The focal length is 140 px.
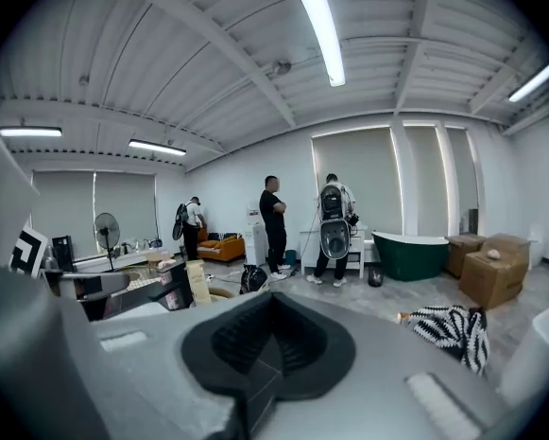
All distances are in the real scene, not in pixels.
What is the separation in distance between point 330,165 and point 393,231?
1.776 m

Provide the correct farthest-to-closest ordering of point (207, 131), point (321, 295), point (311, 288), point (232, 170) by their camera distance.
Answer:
point (232, 170)
point (207, 131)
point (311, 288)
point (321, 295)

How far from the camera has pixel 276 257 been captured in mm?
2285

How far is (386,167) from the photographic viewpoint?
7.224ft

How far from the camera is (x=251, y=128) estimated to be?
2806 millimetres

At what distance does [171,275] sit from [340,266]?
191.8 centimetres

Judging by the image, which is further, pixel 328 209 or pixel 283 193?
pixel 283 193

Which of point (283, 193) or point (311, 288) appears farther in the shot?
point (283, 193)

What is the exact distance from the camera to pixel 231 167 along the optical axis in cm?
363.0

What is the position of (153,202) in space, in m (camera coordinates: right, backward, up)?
(-3.760, -3.646, 0.543)

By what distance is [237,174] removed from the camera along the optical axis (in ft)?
11.660

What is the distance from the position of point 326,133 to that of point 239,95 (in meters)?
1.789

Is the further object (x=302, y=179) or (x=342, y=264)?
(x=302, y=179)

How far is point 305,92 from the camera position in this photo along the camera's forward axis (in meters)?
1.817

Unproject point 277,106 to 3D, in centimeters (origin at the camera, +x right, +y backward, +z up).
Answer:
(4.7, -192.8, 180.4)

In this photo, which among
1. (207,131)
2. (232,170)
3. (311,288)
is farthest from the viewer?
(232,170)

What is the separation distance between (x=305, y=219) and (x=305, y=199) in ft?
1.337

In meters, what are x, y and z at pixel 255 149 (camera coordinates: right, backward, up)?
(-0.460, -3.273, 1.736)

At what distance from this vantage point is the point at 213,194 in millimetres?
3990

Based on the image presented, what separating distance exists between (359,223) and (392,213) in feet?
2.416

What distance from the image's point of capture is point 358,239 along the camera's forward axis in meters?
1.932

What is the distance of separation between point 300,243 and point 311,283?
3.483ft

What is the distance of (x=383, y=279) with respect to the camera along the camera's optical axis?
1760mm
